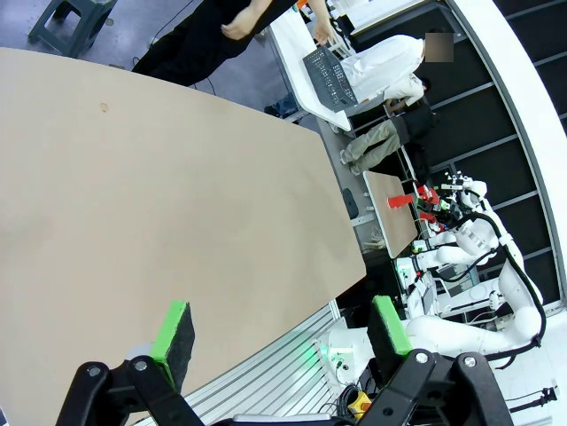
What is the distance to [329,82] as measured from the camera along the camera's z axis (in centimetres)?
141.4

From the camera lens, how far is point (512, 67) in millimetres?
3498

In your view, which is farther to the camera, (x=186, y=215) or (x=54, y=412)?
(x=186, y=215)

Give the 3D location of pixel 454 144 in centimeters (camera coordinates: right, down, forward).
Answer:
(257.5, -110.7, 427.6)

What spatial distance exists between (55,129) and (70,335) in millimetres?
297

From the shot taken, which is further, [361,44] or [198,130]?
[361,44]

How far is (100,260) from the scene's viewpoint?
15.79 inches

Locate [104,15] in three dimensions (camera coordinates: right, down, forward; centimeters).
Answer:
(-83.5, -95.1, 113.5)

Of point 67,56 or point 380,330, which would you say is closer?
point 380,330

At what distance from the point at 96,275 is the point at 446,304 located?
3303 millimetres

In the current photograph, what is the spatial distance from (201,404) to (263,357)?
24.0cm

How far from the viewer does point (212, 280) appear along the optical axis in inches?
22.27

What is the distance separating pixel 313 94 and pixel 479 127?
3.902 metres

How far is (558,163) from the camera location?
3.306 metres

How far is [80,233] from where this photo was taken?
38.5 cm

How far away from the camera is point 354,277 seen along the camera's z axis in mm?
1098

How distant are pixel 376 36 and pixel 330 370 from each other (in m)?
5.306

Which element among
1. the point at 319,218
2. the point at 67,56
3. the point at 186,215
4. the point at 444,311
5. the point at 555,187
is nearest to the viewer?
the point at 186,215

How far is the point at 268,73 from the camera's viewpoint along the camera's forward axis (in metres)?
3.143

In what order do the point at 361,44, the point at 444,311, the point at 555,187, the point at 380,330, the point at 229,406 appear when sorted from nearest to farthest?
the point at 380,330
the point at 229,406
the point at 444,311
the point at 555,187
the point at 361,44

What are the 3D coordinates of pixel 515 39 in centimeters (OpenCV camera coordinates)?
(351.8, -269.5, 338.9)

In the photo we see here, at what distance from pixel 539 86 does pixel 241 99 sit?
13.973ft

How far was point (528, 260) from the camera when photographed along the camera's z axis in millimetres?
3790
